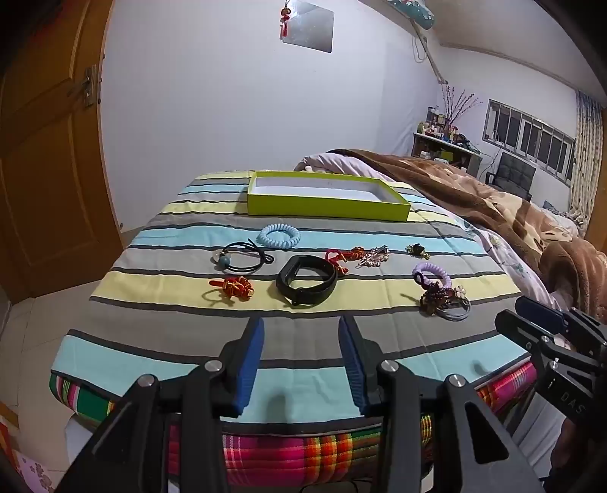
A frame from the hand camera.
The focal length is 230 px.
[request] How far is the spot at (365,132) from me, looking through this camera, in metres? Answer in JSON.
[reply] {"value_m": 1.694}
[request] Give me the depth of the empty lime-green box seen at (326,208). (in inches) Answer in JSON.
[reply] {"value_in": 14.0}
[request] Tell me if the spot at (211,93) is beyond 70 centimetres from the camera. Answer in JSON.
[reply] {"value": true}
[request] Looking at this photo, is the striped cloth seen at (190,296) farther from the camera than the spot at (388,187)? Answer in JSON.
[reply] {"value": false}
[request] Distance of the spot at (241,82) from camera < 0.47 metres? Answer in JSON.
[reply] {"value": false}
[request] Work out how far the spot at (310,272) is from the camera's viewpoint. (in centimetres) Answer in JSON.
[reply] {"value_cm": 25.2}
